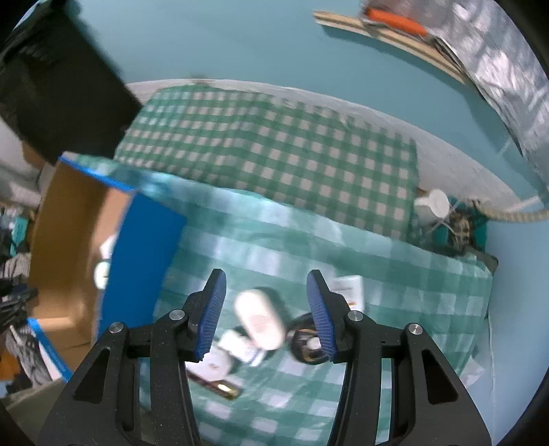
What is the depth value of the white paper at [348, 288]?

19.8cm

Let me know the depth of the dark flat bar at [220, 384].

20.5cm

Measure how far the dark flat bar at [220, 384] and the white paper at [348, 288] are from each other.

19.8cm

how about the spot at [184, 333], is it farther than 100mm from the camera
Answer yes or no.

no

